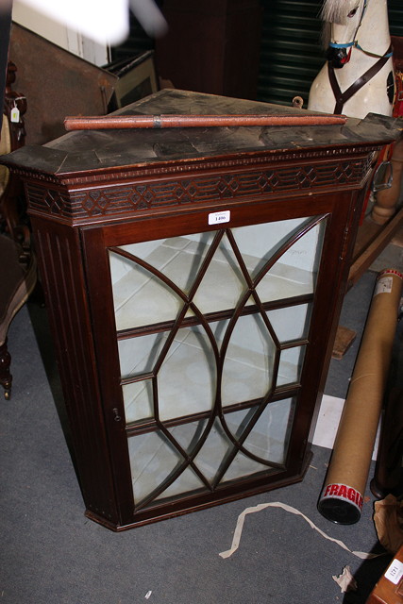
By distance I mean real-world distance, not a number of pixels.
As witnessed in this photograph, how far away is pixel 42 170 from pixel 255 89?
2.62 meters

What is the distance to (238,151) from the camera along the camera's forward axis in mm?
932

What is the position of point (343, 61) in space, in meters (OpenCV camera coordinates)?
(0.48, -0.82, 1.79)

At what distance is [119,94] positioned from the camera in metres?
2.21

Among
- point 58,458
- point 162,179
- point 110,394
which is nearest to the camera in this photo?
point 162,179

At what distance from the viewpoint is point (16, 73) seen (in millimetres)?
2037

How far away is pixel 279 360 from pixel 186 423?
28cm

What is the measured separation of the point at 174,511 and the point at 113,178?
100cm

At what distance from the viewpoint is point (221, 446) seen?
4.67 feet

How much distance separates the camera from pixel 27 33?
2.01 m

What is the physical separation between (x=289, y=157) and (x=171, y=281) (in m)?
0.33

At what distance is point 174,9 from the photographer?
8.66 ft

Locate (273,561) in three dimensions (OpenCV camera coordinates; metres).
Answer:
(0.19, 0.69, 1.39)

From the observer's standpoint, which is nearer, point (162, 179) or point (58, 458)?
point (162, 179)

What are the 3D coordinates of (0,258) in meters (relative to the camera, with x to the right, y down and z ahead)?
(-0.66, -0.15, 1.73)

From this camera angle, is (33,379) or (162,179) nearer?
(162,179)

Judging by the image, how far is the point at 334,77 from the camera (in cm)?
185

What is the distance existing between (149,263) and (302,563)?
93cm

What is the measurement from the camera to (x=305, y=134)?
3.38 ft

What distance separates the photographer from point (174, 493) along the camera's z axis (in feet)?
4.76

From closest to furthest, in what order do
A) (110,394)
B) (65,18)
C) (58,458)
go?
1. (110,394)
2. (58,458)
3. (65,18)

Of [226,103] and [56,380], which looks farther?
[56,380]

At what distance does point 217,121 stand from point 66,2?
1.79m
